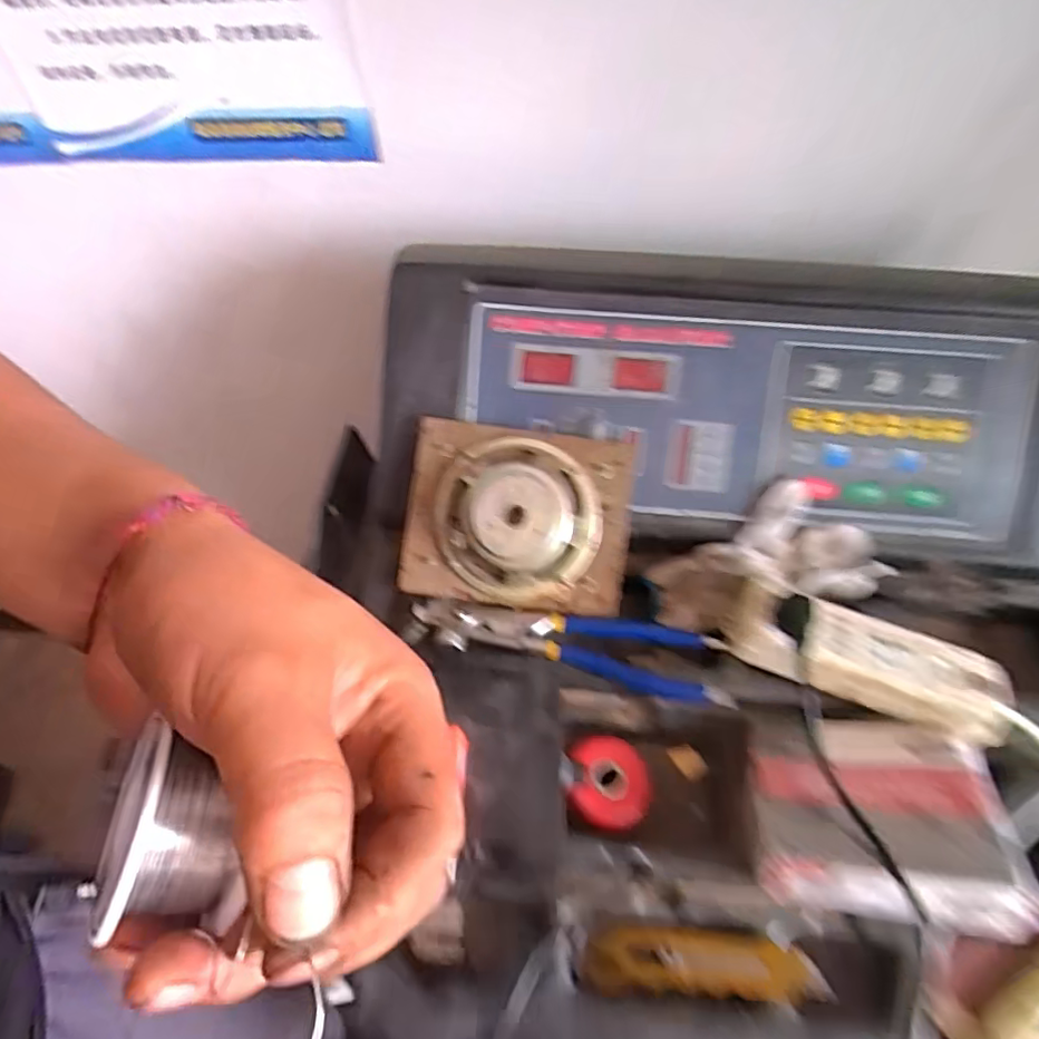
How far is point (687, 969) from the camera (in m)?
0.398
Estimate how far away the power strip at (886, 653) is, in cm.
44.7
